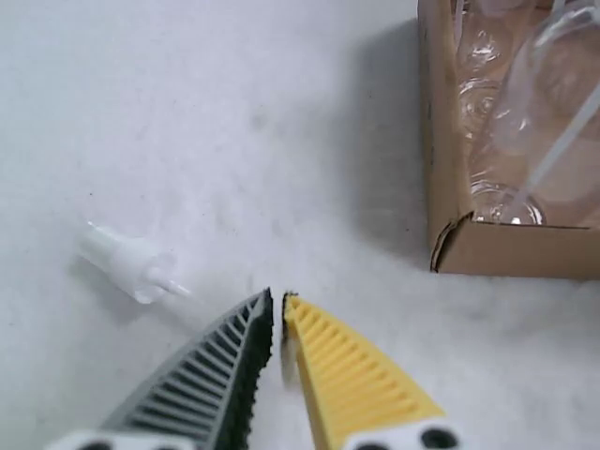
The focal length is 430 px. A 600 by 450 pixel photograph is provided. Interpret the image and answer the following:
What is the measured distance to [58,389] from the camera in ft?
0.496

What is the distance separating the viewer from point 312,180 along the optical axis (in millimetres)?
176

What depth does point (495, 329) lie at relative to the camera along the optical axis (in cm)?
15.1

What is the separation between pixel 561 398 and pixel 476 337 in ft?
0.106

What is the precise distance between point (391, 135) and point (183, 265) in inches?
4.01

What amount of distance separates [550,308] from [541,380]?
25 mm

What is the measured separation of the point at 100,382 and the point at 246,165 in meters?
0.098

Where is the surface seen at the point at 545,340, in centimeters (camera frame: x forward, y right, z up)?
(14.9, 8.9, -4.2)

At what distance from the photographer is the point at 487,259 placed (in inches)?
5.61

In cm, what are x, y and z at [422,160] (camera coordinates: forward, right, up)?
(17.7, 5.5, 2.5)

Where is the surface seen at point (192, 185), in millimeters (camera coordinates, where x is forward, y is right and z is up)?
(177, -41, 15)

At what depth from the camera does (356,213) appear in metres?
0.170

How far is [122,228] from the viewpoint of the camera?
17.2cm

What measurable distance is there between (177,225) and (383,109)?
101 mm

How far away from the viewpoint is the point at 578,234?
12.0 centimetres

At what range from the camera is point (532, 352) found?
0.148 meters

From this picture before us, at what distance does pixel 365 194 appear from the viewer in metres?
0.173

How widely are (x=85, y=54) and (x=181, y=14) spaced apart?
5.0 centimetres
